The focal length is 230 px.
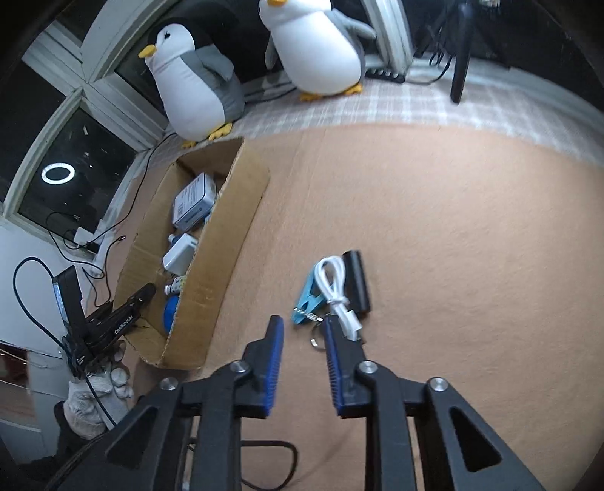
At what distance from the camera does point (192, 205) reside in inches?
10.62

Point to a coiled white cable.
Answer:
[336,291]

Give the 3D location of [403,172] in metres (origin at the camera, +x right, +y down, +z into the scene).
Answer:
(0.104, -0.093, 0.212)

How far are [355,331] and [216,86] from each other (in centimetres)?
45.0

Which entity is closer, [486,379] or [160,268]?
[486,379]

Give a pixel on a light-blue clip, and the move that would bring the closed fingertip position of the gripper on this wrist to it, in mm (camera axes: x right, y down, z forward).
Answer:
(307, 298), offset (2, -6, 68)

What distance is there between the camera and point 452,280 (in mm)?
164

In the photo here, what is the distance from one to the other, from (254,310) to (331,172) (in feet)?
0.560

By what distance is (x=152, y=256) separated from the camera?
30.5cm

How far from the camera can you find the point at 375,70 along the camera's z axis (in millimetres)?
279

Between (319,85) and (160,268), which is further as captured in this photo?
(160,268)

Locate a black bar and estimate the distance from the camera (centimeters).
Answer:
(356,281), 18.3 centimeters

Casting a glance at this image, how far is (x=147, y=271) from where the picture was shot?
30.0 centimetres

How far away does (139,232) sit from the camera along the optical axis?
0.280m

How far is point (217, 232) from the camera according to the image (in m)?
0.214

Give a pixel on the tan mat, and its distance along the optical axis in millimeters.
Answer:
(453, 226), 176 millimeters

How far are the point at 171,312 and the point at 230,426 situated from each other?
0.242 m

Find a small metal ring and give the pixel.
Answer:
[313,340]

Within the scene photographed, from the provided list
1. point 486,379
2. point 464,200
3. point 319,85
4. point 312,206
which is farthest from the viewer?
point 319,85

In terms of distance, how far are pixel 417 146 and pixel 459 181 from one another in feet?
0.211

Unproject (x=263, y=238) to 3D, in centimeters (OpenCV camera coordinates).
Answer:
(-4.4, -2.6, 25.4)

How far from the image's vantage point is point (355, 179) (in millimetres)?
232
